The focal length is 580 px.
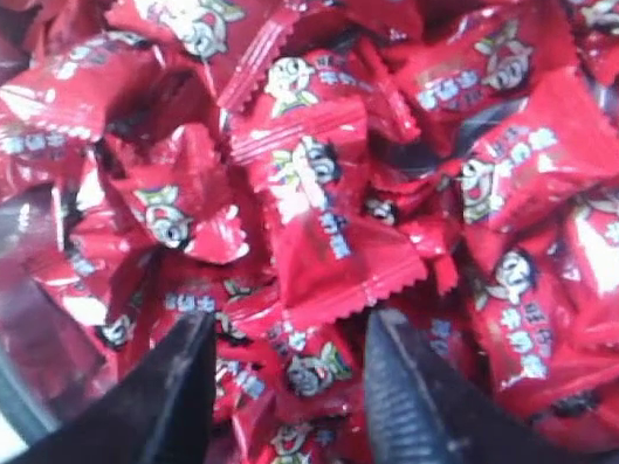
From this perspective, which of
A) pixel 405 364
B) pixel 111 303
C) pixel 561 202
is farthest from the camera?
pixel 111 303

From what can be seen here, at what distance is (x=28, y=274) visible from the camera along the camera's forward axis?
14.9cm

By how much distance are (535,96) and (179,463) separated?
0.097 meters

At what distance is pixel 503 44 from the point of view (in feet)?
0.394

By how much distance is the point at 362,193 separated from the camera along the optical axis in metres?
0.123

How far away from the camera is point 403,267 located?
0.120 m

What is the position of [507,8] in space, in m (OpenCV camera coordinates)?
(0.040, -0.046, 0.117)

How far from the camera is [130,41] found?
0.129 metres

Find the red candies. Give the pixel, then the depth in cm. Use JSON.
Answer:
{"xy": [314, 192], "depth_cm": 11.7}

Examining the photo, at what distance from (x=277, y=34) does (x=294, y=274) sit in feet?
0.176

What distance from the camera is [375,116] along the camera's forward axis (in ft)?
0.421

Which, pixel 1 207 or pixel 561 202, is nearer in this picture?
pixel 561 202

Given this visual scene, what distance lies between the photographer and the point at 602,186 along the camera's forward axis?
0.120 metres

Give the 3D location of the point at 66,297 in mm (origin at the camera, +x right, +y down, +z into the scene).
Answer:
(-62, 16, 146)

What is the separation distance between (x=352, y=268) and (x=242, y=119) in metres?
0.042

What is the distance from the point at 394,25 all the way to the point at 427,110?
0.064 ft

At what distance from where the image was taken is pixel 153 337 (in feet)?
0.479

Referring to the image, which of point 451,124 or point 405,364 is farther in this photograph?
point 451,124
